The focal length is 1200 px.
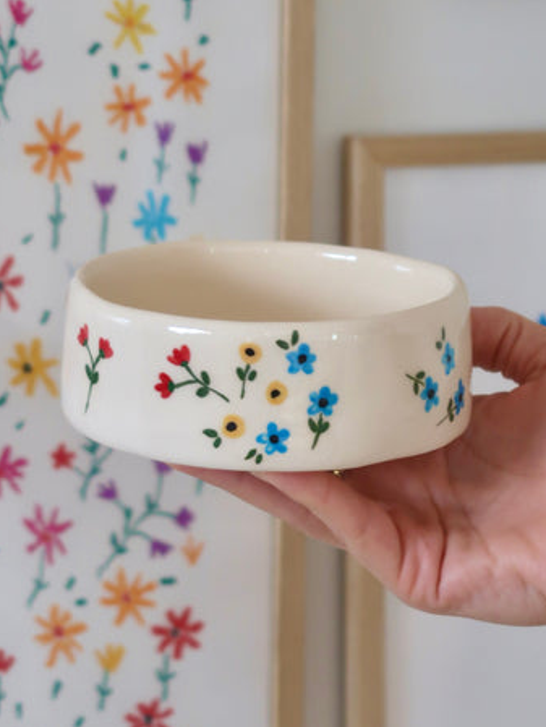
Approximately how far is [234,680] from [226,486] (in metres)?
0.27

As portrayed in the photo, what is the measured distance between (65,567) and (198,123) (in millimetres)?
304

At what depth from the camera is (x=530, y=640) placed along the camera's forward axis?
87cm

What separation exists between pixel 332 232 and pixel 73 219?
0.18m

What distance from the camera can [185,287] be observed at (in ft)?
2.16

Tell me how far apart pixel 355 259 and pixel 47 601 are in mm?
323

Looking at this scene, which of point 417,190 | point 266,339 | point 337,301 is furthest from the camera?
point 417,190

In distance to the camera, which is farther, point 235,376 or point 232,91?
point 232,91

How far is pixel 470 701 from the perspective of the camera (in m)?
0.87

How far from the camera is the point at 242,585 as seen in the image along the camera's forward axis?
83 centimetres

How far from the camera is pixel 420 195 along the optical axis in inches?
31.5

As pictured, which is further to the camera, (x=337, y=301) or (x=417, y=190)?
(x=417, y=190)

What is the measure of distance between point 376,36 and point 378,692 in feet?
1.48

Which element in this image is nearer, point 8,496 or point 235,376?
point 235,376

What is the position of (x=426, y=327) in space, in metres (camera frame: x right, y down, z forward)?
(0.07, -0.02, 0.52)

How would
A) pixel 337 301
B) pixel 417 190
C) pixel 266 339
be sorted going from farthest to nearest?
pixel 417 190 → pixel 337 301 → pixel 266 339

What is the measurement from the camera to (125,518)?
80 centimetres

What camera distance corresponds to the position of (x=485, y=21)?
814 mm

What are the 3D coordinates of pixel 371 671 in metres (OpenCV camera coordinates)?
(0.07, 0.22, 0.84)

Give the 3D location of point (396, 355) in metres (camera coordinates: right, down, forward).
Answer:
(0.05, 0.00, 0.50)

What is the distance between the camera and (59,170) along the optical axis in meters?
0.75

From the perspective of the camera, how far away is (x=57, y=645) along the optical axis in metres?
0.80

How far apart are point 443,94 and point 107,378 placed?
40 centimetres
